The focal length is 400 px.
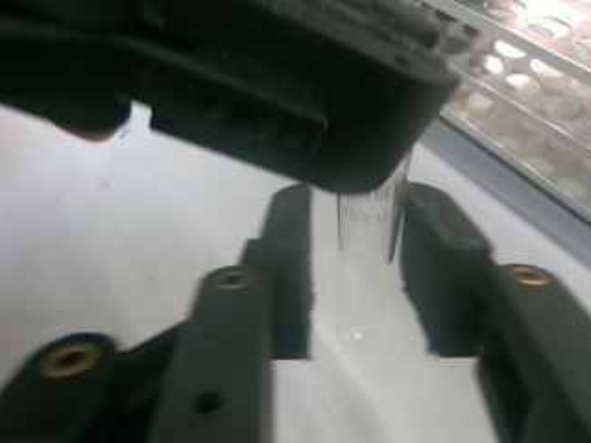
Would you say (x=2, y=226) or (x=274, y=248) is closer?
(x=274, y=248)

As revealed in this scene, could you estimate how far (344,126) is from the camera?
0.186ft

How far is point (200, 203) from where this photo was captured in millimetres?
217

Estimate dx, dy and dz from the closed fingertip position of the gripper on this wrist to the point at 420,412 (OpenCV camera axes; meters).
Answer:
(0.030, 0.067, 0.039)

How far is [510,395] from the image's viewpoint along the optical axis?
6.4 cm

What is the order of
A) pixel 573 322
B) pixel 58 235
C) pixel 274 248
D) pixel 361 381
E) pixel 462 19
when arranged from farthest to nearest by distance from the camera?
1. pixel 58 235
2. pixel 462 19
3. pixel 361 381
4. pixel 274 248
5. pixel 573 322

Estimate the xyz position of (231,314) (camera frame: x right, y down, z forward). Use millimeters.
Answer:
(-10, 15, 65)

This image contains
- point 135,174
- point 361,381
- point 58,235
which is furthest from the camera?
point 135,174

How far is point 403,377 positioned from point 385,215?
0.094m

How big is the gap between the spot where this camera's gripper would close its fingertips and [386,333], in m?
0.074

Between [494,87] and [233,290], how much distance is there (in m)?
0.186

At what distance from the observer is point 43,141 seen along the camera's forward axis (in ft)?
0.827

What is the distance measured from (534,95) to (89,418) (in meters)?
0.214

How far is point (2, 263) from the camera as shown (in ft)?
0.664

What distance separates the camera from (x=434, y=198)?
0.095m

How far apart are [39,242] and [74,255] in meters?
0.021

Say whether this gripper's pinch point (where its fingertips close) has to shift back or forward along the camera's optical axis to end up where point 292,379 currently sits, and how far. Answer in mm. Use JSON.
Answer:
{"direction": "forward", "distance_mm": 50}

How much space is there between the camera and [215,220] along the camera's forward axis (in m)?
0.210

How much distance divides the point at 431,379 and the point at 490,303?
0.101 m

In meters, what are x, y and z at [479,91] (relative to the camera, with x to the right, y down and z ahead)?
(0.097, -0.068, 0.203)

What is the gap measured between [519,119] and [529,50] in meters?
0.035

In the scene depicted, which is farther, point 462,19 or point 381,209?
point 462,19

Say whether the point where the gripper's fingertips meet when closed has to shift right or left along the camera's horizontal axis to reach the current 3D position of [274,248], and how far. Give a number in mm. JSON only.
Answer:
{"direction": "left", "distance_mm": 22}

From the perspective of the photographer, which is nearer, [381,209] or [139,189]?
[381,209]

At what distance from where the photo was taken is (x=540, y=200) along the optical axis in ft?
0.669

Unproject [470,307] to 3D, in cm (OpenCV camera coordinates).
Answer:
(3.5, 1.7, 7.8)

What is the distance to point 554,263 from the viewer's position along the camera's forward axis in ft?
0.598
